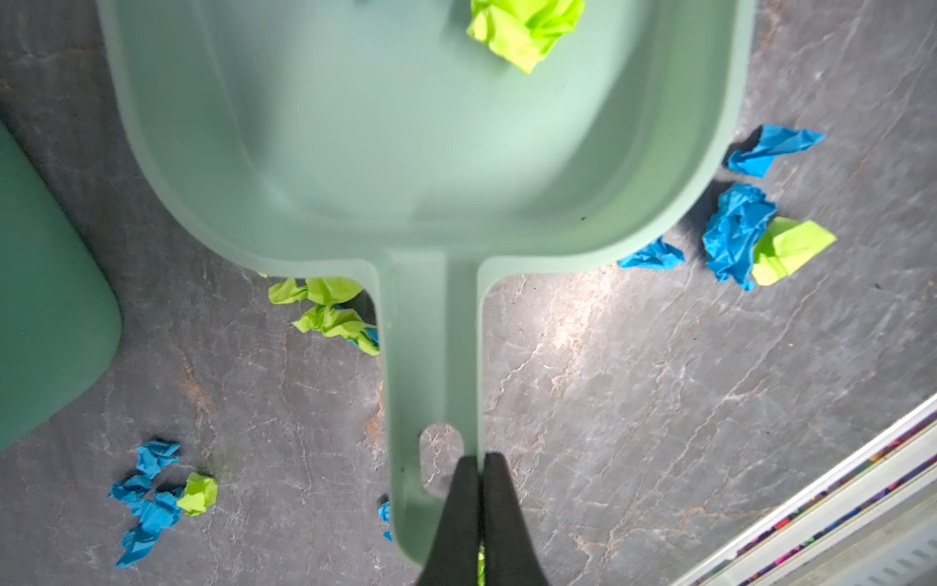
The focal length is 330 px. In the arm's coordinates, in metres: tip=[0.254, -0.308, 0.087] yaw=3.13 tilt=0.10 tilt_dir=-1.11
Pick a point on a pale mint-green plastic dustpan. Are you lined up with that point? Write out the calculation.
Pale mint-green plastic dustpan: pixel (343, 143)
Where the gripper would land: (477, 336)
Offset right in the picture ≈ -0.044 m
Offset up in the picture ≈ 0.083 m
Picture right, in the arm's axes = (cos(yaw), sin(yaw)) = (cos(3.13), sin(3.13)) = (-1.000, 0.012)
Picture up, in the arm's axes = (-sin(yaw), cos(yaw)) = (-0.012, -1.000)
Move = offset right × picture right + offset up × picture up = -0.044 × (-1.000, 0.012) + 0.083 × (-0.012, -1.000) = (0.043, -0.084) m
Goal = tip + move = (0.254, -0.308) + (0.043, -0.084) = (0.297, -0.392) m
Length of the move = √(0.043² + (-0.084)²) = 0.094 m
Lined up (within 0.02 m)? 0.094 ≥ 0.02, so no
